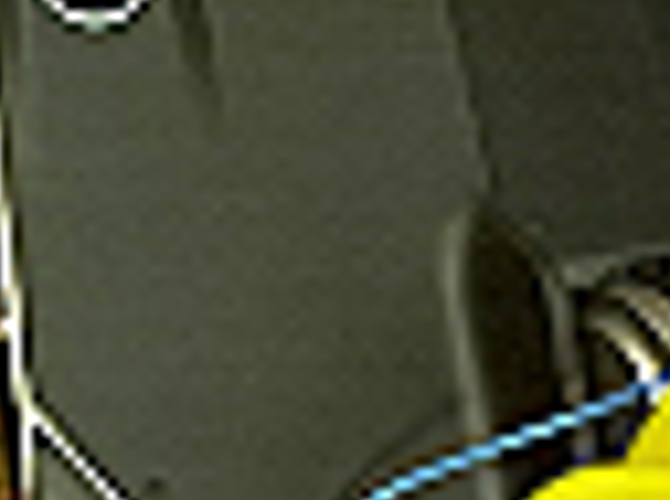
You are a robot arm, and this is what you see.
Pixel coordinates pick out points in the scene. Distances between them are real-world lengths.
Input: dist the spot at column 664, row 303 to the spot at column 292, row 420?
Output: 6.4 inches
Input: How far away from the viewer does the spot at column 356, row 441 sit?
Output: 16.3 inches
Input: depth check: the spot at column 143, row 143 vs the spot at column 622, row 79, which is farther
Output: The spot at column 622, row 79
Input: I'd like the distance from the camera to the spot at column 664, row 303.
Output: 15.6 inches
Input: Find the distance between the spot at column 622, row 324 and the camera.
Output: 15.4 inches
